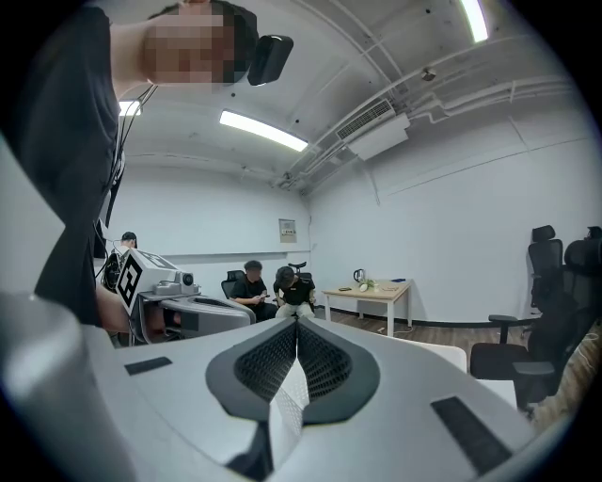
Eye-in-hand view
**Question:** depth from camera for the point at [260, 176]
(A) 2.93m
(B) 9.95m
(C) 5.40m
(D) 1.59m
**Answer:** A

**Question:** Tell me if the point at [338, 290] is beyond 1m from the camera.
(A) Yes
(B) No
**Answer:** A

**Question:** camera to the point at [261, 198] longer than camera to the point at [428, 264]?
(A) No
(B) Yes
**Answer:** B

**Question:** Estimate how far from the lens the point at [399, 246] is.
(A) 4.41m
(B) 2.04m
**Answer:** B

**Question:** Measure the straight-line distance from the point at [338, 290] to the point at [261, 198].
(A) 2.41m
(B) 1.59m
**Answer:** A

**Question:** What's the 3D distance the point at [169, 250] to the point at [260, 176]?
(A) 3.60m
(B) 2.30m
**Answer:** B

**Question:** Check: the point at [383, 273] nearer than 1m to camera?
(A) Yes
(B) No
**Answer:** B

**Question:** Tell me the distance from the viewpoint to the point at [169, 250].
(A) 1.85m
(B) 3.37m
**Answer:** A

